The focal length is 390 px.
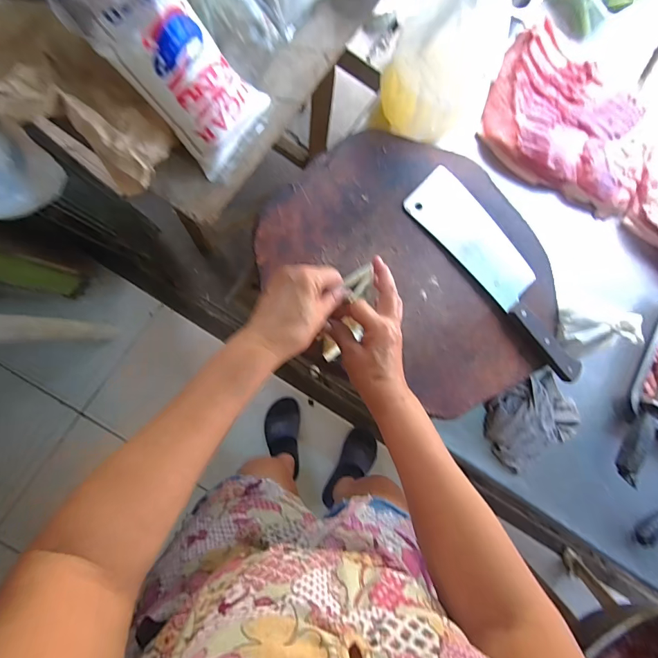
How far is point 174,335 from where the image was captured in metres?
1.285

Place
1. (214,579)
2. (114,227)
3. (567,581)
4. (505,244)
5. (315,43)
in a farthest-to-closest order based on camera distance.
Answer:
(567,581) > (114,227) > (505,244) > (315,43) > (214,579)

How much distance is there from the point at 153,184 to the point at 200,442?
317 mm

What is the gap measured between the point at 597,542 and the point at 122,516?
749mm

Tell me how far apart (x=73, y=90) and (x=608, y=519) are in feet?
3.268

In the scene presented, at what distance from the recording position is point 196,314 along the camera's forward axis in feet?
4.438

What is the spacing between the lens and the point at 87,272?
3.863 feet

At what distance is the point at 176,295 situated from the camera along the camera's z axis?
4.344ft

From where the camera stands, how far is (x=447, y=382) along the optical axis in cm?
56.5

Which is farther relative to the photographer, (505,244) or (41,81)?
(505,244)

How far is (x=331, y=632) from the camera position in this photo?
0.836 feet

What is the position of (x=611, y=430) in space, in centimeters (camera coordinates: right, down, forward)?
(50.2, 17.6, 68.8)

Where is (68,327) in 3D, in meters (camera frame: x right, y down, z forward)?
(-0.588, -0.009, 0.927)

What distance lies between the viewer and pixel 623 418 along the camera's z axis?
0.685 meters

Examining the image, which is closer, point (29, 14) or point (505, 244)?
point (29, 14)

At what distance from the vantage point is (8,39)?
41.3cm

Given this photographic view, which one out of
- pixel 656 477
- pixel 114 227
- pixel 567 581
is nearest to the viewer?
pixel 656 477

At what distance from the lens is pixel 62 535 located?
293mm

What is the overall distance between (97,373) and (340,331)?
3.519 ft

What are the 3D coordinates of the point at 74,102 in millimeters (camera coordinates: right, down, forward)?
(-261, -236, 404)

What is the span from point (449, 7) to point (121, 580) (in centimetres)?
63.7

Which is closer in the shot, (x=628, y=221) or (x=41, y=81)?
(x=41, y=81)

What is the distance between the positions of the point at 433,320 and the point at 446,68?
33.7 centimetres
